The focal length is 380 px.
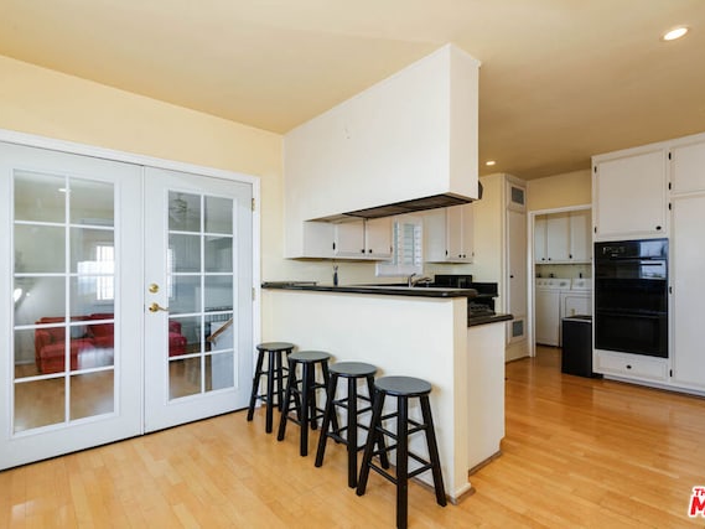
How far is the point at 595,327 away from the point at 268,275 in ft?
12.1

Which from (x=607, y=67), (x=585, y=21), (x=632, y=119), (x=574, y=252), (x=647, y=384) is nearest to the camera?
(x=585, y=21)

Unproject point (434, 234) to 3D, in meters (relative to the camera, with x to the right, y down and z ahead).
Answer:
(1.11, -0.41, 5.15)

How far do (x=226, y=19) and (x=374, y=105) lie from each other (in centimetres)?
108

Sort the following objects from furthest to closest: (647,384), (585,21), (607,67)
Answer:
(647,384), (607,67), (585,21)

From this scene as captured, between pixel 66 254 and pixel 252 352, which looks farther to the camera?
pixel 252 352

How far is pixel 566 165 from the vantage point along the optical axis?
4681mm

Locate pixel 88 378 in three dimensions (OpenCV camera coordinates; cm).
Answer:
(-184, 79, 262)

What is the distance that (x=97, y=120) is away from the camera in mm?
2656

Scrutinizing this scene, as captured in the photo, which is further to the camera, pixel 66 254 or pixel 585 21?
pixel 66 254

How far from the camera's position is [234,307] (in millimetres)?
3326

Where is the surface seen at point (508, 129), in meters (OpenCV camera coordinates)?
(1.46, -1.27, 3.54)

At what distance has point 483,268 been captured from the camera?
5.27 m

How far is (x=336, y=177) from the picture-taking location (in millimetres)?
3043

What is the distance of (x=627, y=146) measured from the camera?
400 centimetres

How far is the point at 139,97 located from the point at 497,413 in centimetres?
341

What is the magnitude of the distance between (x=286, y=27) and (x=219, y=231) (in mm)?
1736

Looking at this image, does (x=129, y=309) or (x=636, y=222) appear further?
(x=636, y=222)

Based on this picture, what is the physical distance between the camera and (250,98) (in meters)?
2.90

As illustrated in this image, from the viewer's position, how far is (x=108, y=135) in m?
2.70

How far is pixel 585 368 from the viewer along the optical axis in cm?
437

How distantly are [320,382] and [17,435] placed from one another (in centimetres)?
195

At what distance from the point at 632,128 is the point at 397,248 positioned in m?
2.60
